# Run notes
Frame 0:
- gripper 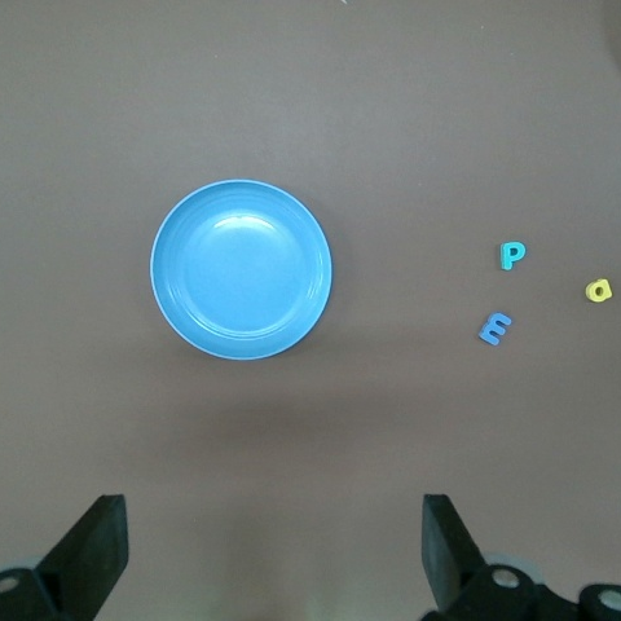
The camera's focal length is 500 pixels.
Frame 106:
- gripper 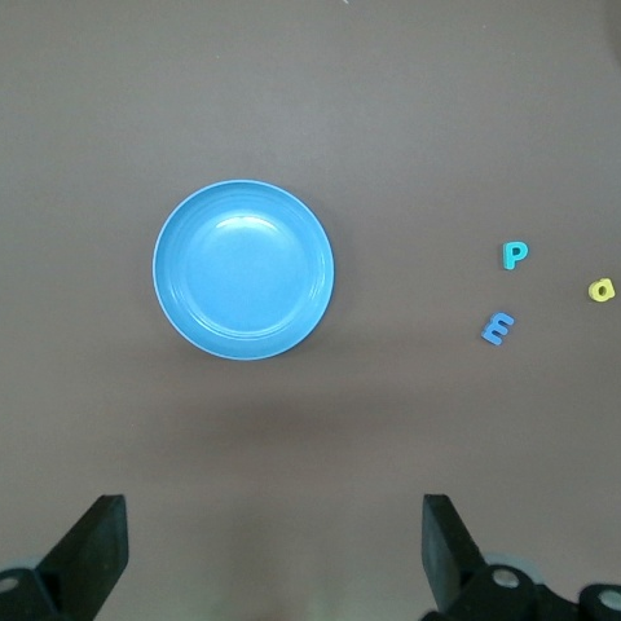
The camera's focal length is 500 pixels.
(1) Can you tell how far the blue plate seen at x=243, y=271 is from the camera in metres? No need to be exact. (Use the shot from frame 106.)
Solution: About 0.57 meters from the camera.
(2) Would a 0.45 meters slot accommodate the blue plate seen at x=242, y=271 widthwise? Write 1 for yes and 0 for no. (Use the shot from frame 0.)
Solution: 1
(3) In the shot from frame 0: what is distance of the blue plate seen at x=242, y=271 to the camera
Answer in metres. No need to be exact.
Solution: It's roughly 0.57 meters from the lens.
